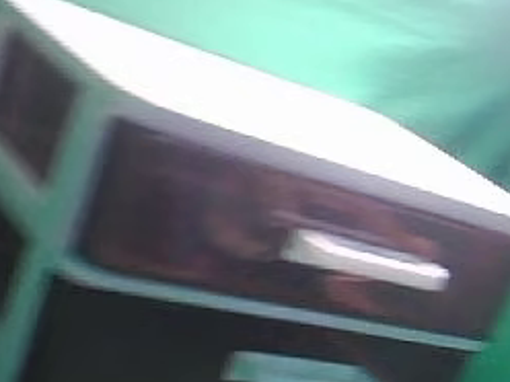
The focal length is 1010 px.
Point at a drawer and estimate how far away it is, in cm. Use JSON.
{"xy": [202, 222], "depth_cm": 56.7}
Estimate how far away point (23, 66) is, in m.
0.601
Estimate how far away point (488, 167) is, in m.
0.977
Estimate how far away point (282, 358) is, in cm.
64.4
